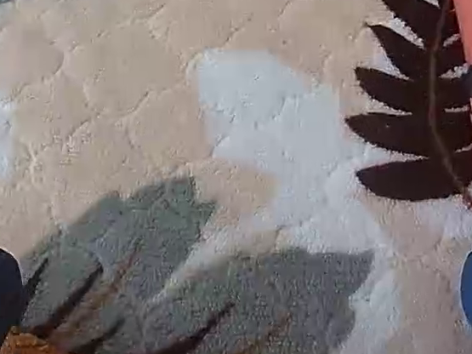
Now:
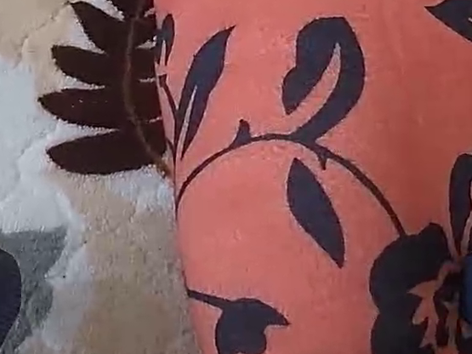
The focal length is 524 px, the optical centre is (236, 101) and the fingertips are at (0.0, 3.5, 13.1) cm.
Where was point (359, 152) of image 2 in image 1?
out of view
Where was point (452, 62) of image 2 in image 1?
out of view
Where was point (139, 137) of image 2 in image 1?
[446, 166]
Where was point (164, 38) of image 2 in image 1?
out of view
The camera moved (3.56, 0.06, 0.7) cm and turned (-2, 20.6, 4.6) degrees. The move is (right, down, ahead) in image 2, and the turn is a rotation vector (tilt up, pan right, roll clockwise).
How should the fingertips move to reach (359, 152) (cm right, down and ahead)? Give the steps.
Same point in image 1: out of view, so can't triangulate
Depth ≈ 9.6 cm
Right of the camera = (x - centre x) * depth / focal length = (359 - 236) * 9.6 / 524 = 2.3 cm
Down from the camera = (y - centre y) * depth / focal length = (152 - 101) * 9.6 / 524 = 0.9 cm
Offset = (right, down, depth) - fingertips = (2.3, 0.9, 9.6) - (0.0, 3.5, 13.1) = (2.3, -2.6, -3.5) cm
If I closed now, would that point be between the fingertips? no
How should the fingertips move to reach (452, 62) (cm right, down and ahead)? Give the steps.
Same point in image 1: out of view, so can't triangulate
Depth ≈ 11.2 cm
Right of the camera ≈ 4.9 cm
Down from the camera ≈ -0.9 cm
Offset = (right, down, depth) - fingertips = (4.9, -0.9, 11.2) - (0.0, 3.5, 13.1) = (4.9, -4.4, -1.9) cm
If I closed now, would that point be between the fingertips? no
